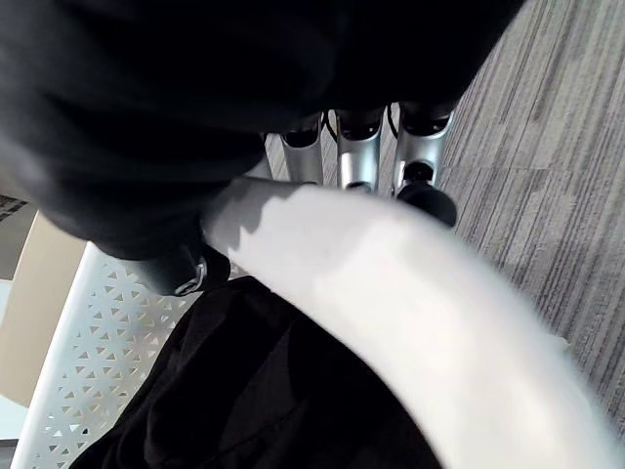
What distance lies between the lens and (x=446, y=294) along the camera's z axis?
0.251 feet

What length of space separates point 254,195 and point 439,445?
8.2cm

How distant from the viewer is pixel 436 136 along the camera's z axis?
12.1 centimetres

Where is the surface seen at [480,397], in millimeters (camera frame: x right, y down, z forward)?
(41, 33, 69)

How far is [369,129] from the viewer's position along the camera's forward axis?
129 millimetres

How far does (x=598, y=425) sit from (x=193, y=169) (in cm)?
10.1

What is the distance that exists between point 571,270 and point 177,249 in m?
0.523

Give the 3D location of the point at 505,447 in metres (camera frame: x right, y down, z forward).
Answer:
(0.043, 0.042, 0.064)

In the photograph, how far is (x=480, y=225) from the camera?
0.516 m

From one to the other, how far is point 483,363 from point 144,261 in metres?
0.093

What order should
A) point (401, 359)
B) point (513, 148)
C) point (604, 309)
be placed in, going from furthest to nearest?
point (513, 148), point (604, 309), point (401, 359)

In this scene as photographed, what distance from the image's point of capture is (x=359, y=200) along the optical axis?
0.082 meters

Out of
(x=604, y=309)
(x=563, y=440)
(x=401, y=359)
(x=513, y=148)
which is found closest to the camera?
(x=563, y=440)

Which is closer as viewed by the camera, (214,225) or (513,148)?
(214,225)

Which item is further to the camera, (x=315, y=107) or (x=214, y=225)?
(x=214, y=225)

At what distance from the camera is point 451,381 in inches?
2.89

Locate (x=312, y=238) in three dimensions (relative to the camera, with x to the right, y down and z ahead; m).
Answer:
(0.004, -0.003, 0.085)

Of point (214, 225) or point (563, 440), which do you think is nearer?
point (563, 440)

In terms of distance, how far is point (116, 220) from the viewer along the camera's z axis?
0.067 m

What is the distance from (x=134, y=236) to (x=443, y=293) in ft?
0.254

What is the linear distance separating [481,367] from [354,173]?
0.328 feet

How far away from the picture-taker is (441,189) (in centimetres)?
58.1

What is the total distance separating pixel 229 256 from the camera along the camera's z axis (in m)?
0.100
